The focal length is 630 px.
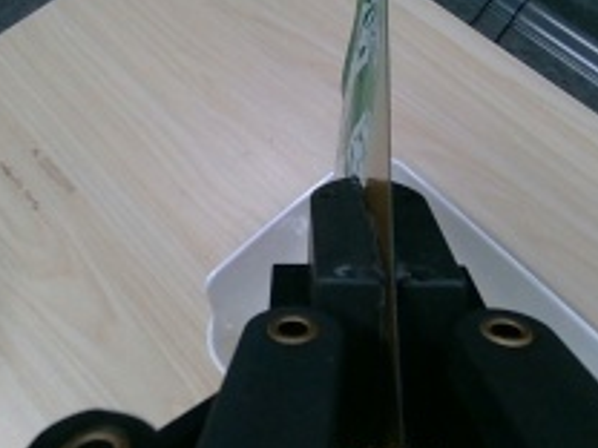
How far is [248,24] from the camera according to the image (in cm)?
50.0

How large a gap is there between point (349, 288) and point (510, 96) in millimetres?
426

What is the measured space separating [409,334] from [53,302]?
37.7 centimetres

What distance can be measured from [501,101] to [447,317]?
41.7cm

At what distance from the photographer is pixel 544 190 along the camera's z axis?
0.432m

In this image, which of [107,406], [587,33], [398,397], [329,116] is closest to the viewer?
[398,397]

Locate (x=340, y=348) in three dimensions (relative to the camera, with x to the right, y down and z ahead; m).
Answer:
(0.005, 0.014, 0.069)

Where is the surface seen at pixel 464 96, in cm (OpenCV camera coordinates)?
(12.4, -9.6, 46.5)

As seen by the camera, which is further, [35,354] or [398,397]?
[35,354]

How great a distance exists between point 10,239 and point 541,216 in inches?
14.35

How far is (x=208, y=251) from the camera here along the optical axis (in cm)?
42.3

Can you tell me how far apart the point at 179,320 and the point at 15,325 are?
0.107 metres

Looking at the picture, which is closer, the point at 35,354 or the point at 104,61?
the point at 35,354

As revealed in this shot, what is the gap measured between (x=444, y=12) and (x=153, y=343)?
33.9 cm

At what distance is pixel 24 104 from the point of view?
476mm

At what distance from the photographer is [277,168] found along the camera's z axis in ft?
1.465

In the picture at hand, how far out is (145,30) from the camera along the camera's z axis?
50.1 cm

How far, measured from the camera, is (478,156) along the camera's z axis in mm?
444

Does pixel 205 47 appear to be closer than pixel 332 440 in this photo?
No

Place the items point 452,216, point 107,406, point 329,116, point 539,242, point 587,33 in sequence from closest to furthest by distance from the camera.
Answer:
point 452,216, point 107,406, point 539,242, point 329,116, point 587,33

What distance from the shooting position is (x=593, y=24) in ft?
4.329

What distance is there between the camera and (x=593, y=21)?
4.346 feet

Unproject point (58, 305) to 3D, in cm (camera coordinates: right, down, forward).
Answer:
(-15.7, 5.3, 41.2)
